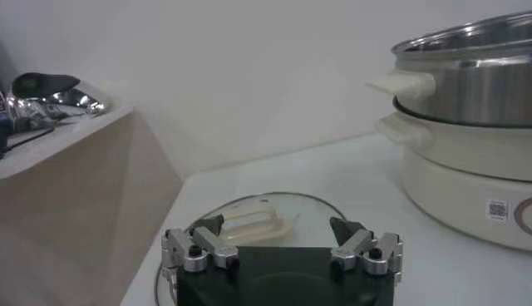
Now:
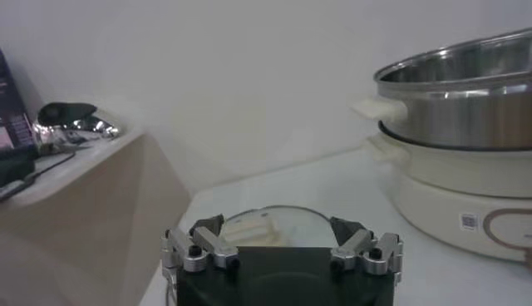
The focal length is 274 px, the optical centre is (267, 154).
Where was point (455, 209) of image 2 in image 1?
[482, 197]
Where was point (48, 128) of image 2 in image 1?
[24, 101]
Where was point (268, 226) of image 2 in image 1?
[269, 213]
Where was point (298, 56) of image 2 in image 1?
[303, 33]
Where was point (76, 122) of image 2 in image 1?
[56, 95]
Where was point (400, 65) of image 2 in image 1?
[419, 41]
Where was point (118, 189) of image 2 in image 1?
[104, 171]
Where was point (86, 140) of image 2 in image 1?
[67, 116]
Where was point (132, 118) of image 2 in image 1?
[120, 94]
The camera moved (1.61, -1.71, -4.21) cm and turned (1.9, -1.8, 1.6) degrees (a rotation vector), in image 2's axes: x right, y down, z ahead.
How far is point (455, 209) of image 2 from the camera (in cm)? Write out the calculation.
In image 1: (482, 197)
Lens distortion: small
With the camera's turn undone = (482, 197) rotated by (-1.9, 1.8, -1.6) degrees = (499, 201)
Shift in x = 499 - 455 = 44 px
Pixels from centre = 499 - 267 = 232 px
Depth = (focal length · move right - pixels from centre · move ahead) / shift = (274 · 1.61 - 232 · (-4.21)) / 44 = (441.14 - (-976.72)) / 44 = 1417.86 / 44 = 32.2 cm
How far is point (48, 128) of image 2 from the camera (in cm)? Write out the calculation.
In image 1: (24, 101)
Lens distortion: small
With the camera's turn undone = (24, 101) rotated by (-1.9, 1.8, -1.6) degrees = (39, 118)
Shift in y = 118 - 128 = -10 px
Pixels from centre = 118 - 154 = -36 px
Depth = (focal length · move down - pixels from centre · move ahead) / shift = (274 · (-1.71) - (-36) · (-4.21)) / (-10) = (-468.54 - 151.56) / (-10) = -620.1 / (-10) = 62.0 cm
